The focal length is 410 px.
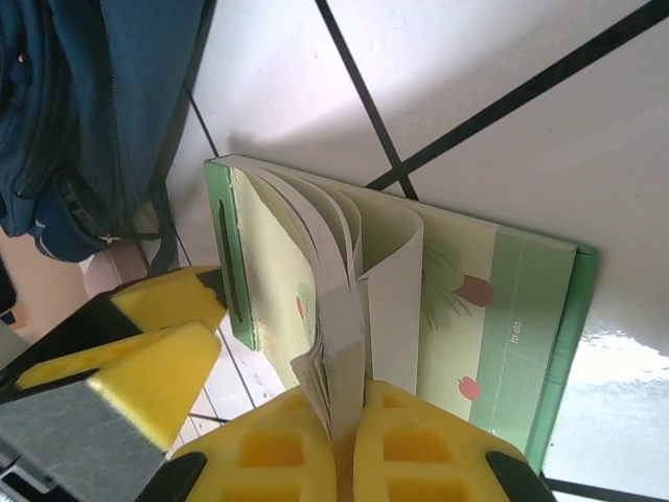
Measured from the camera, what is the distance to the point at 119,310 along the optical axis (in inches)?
7.61

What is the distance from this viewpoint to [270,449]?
2.78 inches

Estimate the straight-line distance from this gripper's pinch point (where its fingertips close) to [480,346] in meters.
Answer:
0.045

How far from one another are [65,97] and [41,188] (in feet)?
0.314

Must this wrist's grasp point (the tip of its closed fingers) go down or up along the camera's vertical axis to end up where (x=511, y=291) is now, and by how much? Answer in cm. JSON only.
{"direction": "up", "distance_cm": 2.5}

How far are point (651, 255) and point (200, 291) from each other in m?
0.182

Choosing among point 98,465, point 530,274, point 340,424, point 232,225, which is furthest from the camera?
point 232,225

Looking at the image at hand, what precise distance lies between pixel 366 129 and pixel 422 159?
0.022 meters

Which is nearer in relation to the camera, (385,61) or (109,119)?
(385,61)

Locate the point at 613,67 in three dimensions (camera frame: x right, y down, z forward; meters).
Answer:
(0.052, -0.035, 0.076)

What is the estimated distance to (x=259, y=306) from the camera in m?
0.178

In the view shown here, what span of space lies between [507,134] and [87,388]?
5.29 inches

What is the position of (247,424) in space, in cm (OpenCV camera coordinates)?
(-1.5, 2.9, 7.2)

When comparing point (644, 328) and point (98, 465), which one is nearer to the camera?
point (644, 328)

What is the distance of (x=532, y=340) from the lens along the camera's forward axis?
0.103 meters

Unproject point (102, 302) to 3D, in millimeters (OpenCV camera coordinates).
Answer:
(-107, 22, 190)

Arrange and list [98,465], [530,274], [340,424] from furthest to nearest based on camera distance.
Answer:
[98,465]
[530,274]
[340,424]

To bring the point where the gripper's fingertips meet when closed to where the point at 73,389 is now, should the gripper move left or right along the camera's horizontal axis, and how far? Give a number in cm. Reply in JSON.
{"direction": "left", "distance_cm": 7.9}

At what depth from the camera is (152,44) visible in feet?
0.479

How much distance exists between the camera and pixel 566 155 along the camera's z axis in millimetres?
87

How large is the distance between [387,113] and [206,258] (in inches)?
6.74

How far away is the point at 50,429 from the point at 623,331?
0.157 meters

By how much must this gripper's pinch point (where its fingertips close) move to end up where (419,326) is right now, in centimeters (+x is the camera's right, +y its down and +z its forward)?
(2.5, -1.2, 3.6)

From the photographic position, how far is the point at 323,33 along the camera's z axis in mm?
125

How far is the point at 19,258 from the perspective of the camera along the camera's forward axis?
681mm

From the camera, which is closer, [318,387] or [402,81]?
[318,387]

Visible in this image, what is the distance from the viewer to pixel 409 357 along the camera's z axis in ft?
0.393
